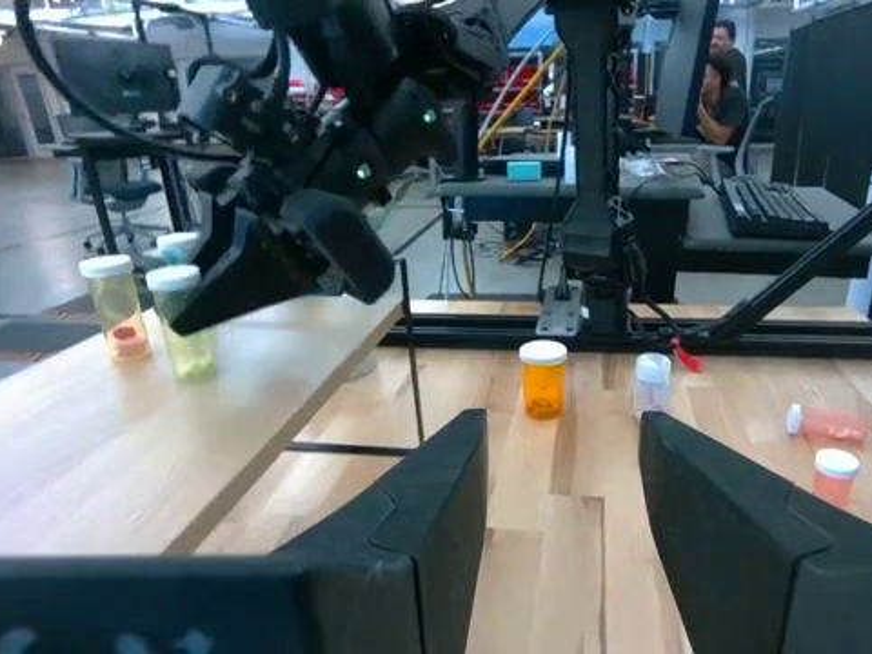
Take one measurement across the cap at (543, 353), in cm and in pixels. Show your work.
True span ≈ 4.3 cm
Opposite edges: (520, 353), (565, 353)
Apparent span = 565 - 520 = 45 px
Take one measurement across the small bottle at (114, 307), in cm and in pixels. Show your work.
True span ≈ 6.3 cm
Opposite edges: (104, 257), (125, 358)
Apparent span = √((125 - 104)² + (358 - 257)²) = 103 px
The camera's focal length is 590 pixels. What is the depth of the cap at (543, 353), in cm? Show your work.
Distance = focal length · true span / apparent span = 590 · 4.3 / 45 = 56.4 cm
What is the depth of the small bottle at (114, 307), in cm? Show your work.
Distance = focal length · true span / apparent span = 590 · 6.3 / 103 = 36.1 cm
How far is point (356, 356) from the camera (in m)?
0.37
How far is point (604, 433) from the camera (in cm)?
54.1
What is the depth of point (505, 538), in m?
0.42
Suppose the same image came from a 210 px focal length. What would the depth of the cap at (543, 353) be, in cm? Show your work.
Distance = focal length · true span / apparent span = 210 · 4.3 / 45 = 20.1 cm
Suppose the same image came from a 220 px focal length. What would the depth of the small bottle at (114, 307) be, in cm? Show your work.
Distance = focal length · true span / apparent span = 220 · 6.3 / 103 = 13.5 cm
